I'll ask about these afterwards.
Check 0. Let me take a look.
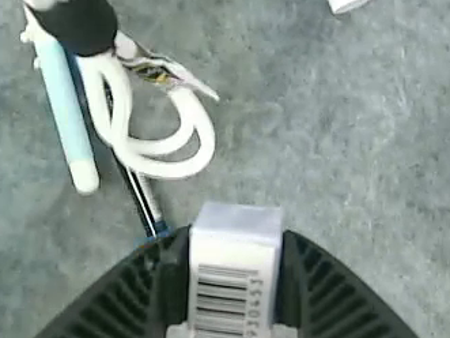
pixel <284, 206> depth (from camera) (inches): 11.6
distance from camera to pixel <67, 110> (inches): 11.4
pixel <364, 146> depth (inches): 11.5
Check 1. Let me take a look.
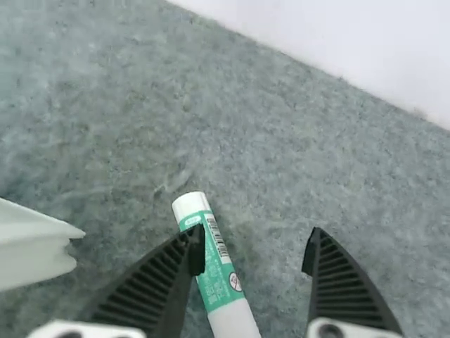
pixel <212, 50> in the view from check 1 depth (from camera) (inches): 10.1
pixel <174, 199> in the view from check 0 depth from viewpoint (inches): 11.7
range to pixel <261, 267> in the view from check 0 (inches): 4.6
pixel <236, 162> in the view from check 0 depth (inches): 11.6
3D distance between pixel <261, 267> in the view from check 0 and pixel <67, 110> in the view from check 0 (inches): 7.6
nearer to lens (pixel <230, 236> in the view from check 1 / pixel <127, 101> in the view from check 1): pixel <230, 236> in the view from check 1
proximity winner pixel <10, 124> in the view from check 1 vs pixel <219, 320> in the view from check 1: pixel <219, 320> in the view from check 1
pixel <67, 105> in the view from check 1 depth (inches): 8.3
